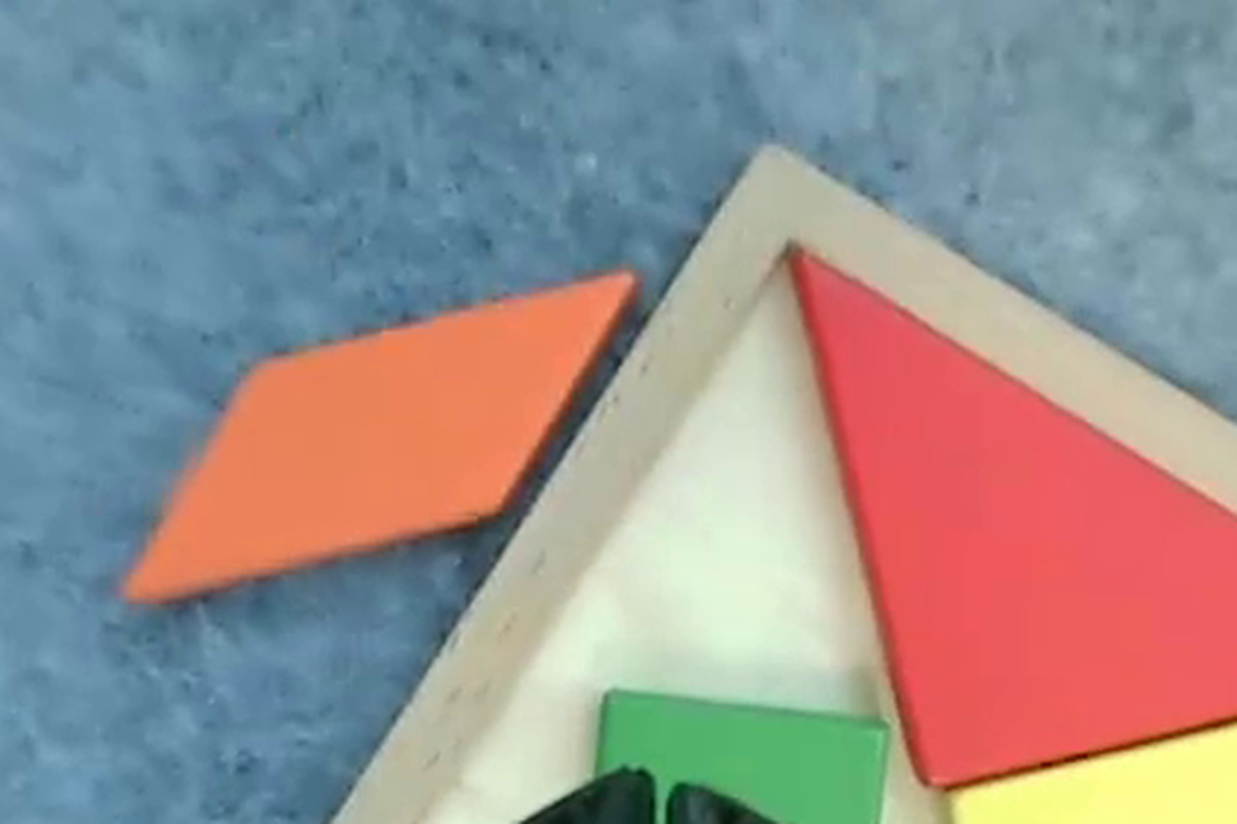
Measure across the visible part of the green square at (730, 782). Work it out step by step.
True size ≈ 3.5 cm
Endpoints: (596, 765), (881, 801)
Size in the image = √((881 − 596)² + (801 − 765)²) = 287 px
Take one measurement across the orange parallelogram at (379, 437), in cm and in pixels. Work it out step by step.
True size ≈ 2.6 cm
Endpoints: (355, 339), (406, 541)
Size in the image = √((406 − 355)² + (541 − 339)²) = 208 px
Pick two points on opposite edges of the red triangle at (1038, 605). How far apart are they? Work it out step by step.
True size ≈ 4.8 cm
Endpoints: (932, 781), (1133, 450)
Size in the image = √((1133 − 932)² + (781 − 450)²) = 387 px
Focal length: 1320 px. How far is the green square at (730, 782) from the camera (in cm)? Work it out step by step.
Distance = focal length × true size ÷ size in the image = 1320 × 3.5 ÷ 287 = 16.1 cm
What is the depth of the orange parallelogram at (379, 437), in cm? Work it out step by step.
Distance = focal length × true size ÷ size in the image = 1320 × 2.6 ÷ 208 = 16.5 cm
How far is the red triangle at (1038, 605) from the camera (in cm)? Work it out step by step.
Distance = focal length × true size ÷ size in the image = 1320 × 4.8 ÷ 387 = 16.4 cm
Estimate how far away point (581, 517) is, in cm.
16.3
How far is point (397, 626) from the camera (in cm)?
17.0
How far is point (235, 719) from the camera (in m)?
0.169
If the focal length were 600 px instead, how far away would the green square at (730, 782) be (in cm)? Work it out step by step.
Distance = focal length × true size ÷ size in the image = 600 × 3.5 ÷ 287 = 7.3 cm
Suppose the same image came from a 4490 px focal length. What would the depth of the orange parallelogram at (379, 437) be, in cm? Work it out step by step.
Distance = focal length × true size ÷ size in the image = 4490 × 2.6 ÷ 208 = 56.1 cm
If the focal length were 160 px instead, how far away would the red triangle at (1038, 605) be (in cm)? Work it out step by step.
Distance = focal length × true size ÷ size in the image = 160 × 4.8 ÷ 387 = 2.0 cm
